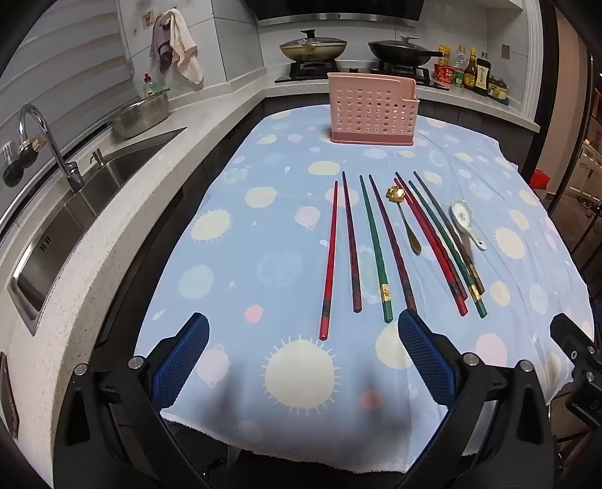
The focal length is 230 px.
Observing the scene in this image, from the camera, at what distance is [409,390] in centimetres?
15.3

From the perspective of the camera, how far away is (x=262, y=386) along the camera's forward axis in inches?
6.72

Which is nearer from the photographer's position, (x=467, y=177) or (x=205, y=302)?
(x=205, y=302)

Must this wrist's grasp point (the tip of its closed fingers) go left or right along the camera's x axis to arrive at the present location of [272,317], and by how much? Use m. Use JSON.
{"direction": "left", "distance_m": 0.028}

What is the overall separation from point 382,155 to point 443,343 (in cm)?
40.0

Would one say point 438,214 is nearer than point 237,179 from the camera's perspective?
Yes

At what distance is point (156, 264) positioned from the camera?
11.69 inches

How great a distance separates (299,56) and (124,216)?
3.246ft

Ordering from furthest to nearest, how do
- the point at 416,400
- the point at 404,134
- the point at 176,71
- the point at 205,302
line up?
the point at 176,71, the point at 404,134, the point at 205,302, the point at 416,400

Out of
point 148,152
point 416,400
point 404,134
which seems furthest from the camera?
point 148,152

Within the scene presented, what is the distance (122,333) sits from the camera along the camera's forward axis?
214 millimetres

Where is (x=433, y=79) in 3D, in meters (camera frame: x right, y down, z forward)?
(0.755, -0.945, 0.910)

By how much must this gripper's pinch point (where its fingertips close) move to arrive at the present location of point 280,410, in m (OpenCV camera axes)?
(-0.018, 0.103, 0.024)

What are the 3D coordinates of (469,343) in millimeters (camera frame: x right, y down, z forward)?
(165, 98, 168)

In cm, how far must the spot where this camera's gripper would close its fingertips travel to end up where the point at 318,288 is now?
10.4

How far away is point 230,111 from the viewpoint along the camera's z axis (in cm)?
52.7

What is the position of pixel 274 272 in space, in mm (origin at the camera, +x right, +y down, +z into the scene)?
(-30, 31, 252)

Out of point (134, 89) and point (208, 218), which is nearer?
point (208, 218)

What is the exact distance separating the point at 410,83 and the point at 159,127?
2.413 ft

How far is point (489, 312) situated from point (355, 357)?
0.161m

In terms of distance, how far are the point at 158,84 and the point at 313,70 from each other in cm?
71.0

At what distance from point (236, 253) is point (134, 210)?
0.545ft

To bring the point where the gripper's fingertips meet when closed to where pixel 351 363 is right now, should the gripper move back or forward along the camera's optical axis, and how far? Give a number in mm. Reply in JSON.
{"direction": "forward", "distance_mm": 48}

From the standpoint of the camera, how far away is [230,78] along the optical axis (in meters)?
0.727

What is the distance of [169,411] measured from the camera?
0.150m

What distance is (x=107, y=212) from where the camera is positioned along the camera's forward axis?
10.75 inches

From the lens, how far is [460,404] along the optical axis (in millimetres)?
44
